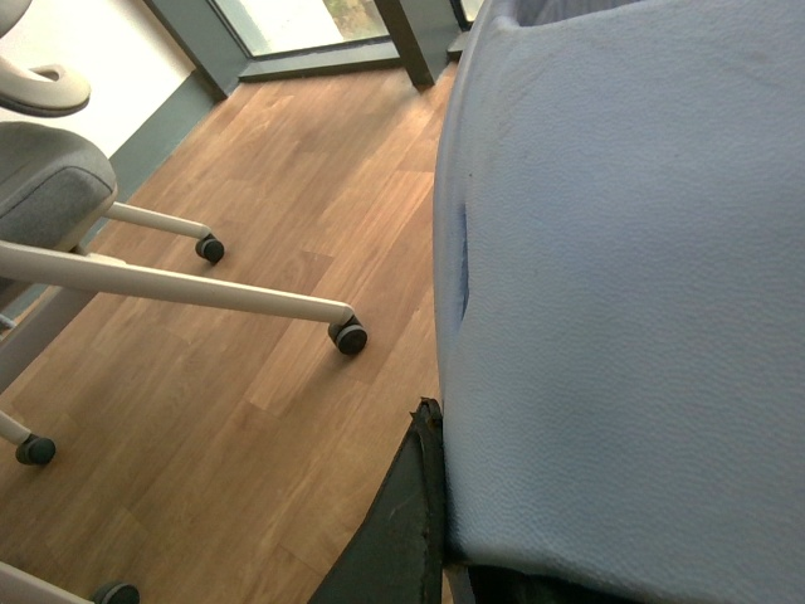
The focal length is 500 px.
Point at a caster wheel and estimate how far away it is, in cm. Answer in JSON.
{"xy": [347, 336], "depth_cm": 71.9}
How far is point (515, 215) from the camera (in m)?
0.075
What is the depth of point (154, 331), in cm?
102.7
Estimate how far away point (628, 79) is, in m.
0.071
